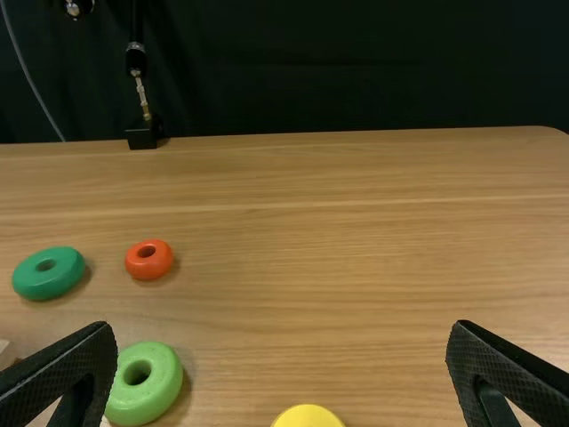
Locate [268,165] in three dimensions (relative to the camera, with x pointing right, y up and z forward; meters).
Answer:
(-0.016, 0.073, 0.507)

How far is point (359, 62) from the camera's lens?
0.62m

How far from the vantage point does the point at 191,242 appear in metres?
0.36

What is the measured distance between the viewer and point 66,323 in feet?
0.93

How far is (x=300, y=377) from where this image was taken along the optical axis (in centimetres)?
23.6

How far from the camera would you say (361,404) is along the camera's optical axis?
22.0cm

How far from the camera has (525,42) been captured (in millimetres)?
589

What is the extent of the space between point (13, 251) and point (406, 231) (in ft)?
1.38

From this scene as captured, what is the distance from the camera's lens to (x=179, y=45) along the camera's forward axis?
61.9 cm

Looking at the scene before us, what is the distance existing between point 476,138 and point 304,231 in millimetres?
380

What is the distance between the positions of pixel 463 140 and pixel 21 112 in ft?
2.71

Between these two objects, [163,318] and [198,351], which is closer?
[198,351]

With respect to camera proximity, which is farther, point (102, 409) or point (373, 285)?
point (373, 285)

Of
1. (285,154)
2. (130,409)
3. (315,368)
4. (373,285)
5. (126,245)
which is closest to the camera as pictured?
(130,409)

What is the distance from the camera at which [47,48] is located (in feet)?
2.01

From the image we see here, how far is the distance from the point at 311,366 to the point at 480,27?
0.63 metres

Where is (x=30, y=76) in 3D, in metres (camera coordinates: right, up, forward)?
(-0.468, 0.261, 0.644)
